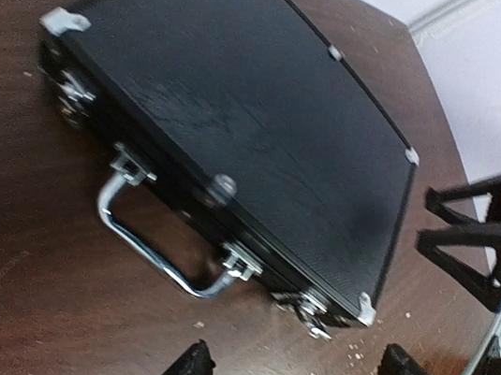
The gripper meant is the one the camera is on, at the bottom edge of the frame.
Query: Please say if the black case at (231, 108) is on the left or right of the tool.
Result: left
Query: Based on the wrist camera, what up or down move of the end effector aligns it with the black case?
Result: 6.0 centimeters up
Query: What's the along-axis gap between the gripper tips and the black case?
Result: 13.1 centimeters
